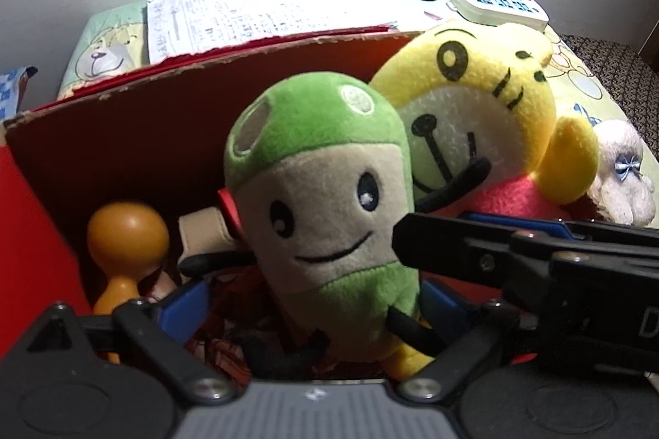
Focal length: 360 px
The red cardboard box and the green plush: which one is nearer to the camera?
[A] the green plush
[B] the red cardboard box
A
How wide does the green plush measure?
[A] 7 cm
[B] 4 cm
A
